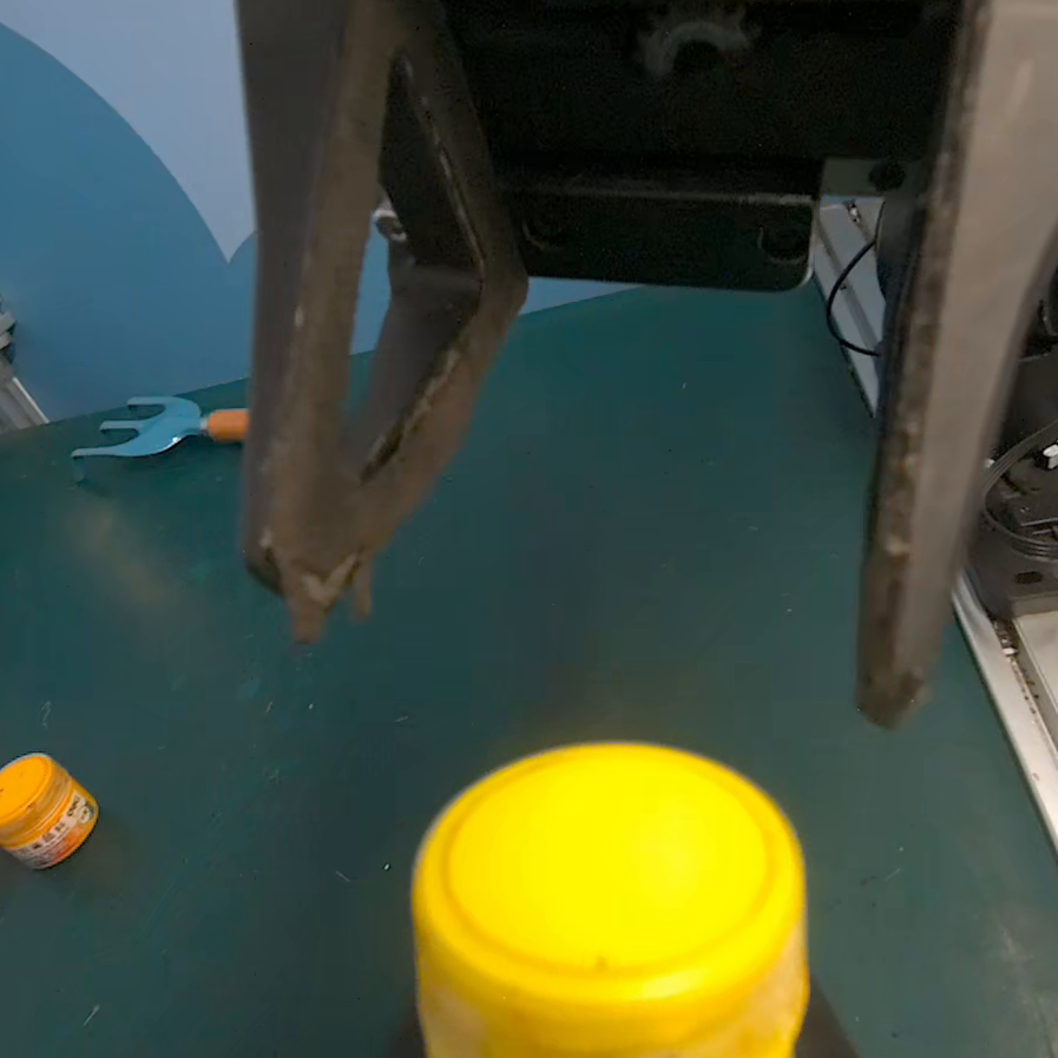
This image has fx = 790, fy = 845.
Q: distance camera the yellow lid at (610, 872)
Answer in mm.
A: 67 millimeters or so.
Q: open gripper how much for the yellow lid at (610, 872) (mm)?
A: 33 millimeters wide.
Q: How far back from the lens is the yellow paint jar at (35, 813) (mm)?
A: It's roughly 318 millimeters from the lens.
